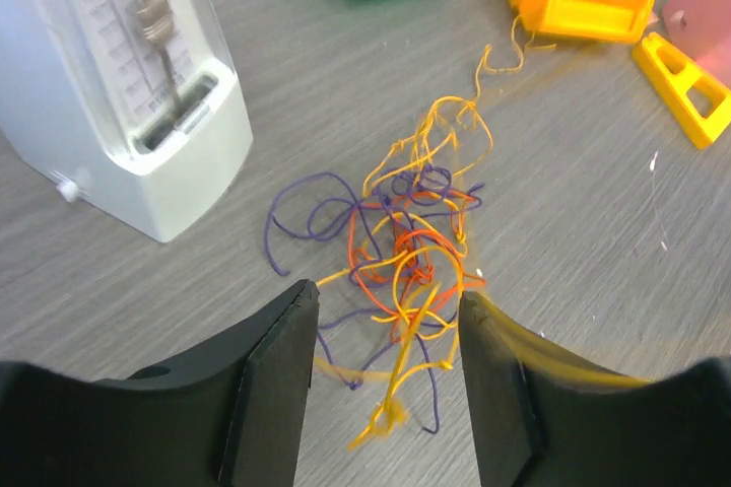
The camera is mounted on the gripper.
[request] Suppose the white metronome is slid to the left in the camera's view while the gripper stays still. Relative to the gripper, is the white metronome moving toward it or away from it?
[reply] away from it
[request] Where would you grab the orange bin near x=609, y=20, its right or left side, to pull it in toward the middle of the image?
[reply] left
[request] Would the right arm have the shorter reach to the orange bin near x=609, y=20, if arms stood at the photo's left and right edges?
[reply] yes
[request] Does the right half of the photo contain more or less of the white metronome than the left half?
[reply] less
